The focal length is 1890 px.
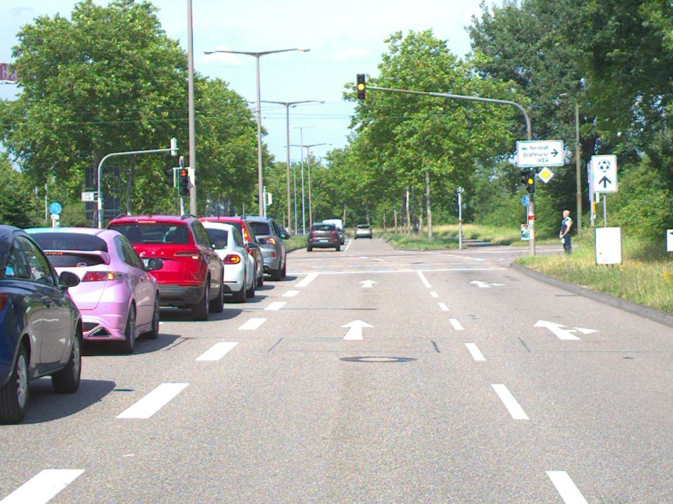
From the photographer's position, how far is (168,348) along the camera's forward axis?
2213 centimetres

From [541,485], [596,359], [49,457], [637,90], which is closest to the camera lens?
[541,485]

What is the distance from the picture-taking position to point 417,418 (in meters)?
14.6

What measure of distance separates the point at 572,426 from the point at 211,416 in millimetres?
2804

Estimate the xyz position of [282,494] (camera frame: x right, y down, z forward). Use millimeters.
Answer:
(-301, 1341, 10515)

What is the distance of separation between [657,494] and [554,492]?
577 mm

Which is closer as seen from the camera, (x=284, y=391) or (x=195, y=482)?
(x=195, y=482)

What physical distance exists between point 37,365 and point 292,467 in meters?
3.10

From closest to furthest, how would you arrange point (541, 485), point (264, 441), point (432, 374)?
1. point (541, 485)
2. point (264, 441)
3. point (432, 374)

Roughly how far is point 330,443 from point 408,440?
550 mm

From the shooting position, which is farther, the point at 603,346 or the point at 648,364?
the point at 603,346

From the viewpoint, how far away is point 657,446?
12696 mm

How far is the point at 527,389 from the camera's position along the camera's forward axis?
1695 cm

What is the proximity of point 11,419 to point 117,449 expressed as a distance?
2.05 metres

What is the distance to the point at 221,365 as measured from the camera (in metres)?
19.6

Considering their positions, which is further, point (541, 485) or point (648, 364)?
point (648, 364)

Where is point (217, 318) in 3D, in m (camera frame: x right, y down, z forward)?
(-1.79, 1.00, 28.69)

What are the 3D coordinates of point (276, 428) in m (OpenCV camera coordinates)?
(-0.44, 1.28, 13.87)

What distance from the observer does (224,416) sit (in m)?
14.7

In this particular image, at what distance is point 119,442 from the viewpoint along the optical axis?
12.9 m

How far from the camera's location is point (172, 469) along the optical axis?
37.9 ft

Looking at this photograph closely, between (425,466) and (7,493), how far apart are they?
8.69 feet

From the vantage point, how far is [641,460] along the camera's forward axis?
39.1 ft
